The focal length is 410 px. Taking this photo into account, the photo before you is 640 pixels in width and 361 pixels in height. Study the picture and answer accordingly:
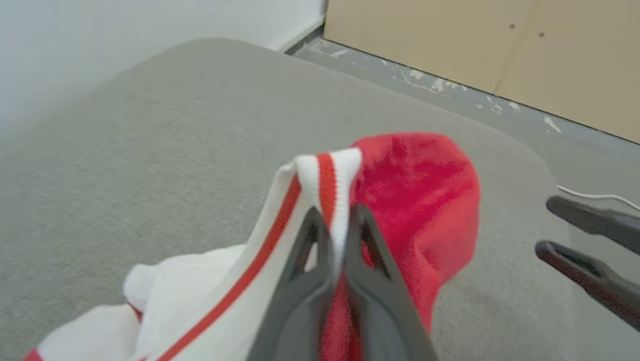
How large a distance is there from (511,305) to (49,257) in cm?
31.0

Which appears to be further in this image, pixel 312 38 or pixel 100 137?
pixel 312 38

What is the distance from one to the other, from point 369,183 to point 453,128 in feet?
1.30

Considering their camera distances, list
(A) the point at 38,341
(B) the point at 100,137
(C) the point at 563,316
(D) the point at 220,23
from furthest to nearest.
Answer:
1. (D) the point at 220,23
2. (B) the point at 100,137
3. (C) the point at 563,316
4. (A) the point at 38,341

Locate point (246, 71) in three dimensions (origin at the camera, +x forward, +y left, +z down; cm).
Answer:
(50.1, 9.0, -13.3)

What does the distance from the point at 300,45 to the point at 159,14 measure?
0.69 meters

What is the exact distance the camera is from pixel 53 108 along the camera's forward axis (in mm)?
547

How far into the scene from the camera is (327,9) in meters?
1.35

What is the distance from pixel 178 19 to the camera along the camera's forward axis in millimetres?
700

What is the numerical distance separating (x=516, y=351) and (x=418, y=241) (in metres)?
0.22

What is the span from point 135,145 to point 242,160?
0.09 m

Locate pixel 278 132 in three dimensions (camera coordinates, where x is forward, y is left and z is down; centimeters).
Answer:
(40.9, 4.1, -4.7)

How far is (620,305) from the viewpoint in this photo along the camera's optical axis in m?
0.17

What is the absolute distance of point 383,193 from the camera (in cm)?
10.5

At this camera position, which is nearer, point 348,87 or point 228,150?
point 228,150

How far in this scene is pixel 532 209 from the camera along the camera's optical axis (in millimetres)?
388

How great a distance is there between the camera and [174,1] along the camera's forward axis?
67.4 centimetres

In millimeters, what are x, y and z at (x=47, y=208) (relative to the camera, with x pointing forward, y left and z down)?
(290, 190, 19)

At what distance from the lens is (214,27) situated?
806 millimetres

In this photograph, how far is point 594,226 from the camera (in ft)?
0.71

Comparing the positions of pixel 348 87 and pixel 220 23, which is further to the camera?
pixel 220 23

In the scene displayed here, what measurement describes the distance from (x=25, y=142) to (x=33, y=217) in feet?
0.33

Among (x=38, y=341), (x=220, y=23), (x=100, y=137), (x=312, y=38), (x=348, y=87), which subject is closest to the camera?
(x=38, y=341)
